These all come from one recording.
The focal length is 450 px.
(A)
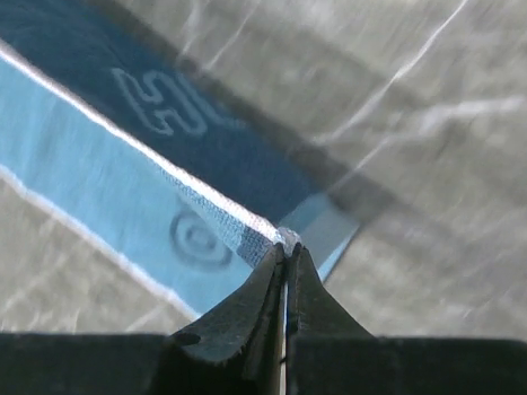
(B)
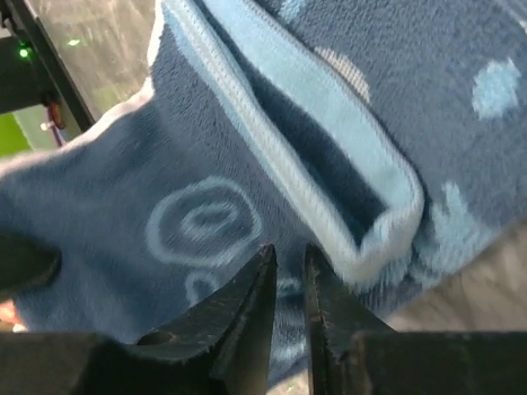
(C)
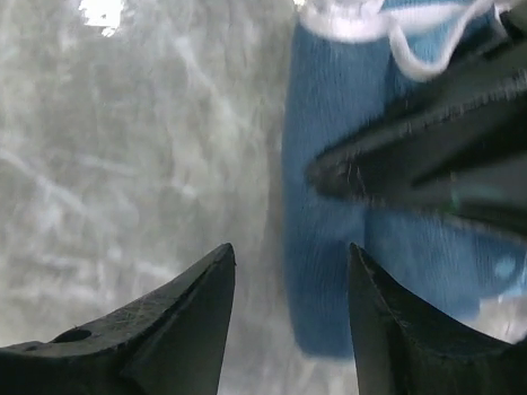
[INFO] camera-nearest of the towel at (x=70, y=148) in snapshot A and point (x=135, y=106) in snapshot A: point (x=135, y=106) in snapshot A
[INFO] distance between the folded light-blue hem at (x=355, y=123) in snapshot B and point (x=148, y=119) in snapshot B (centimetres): 10.2
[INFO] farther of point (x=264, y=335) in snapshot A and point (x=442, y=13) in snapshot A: point (x=442, y=13) in snapshot A
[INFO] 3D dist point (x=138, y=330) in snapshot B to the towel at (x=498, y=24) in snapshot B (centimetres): 15.3
